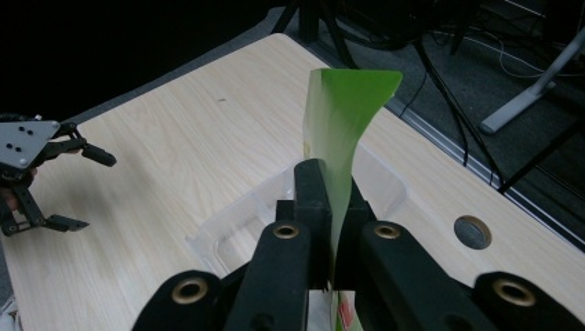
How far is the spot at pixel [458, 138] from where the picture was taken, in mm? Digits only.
1278
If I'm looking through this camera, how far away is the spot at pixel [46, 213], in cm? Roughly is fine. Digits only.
43
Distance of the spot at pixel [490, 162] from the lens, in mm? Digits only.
1184
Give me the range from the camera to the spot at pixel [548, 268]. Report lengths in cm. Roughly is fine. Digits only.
38
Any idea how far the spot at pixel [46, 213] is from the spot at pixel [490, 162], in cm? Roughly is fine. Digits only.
138
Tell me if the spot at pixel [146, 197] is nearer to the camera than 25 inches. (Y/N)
Y
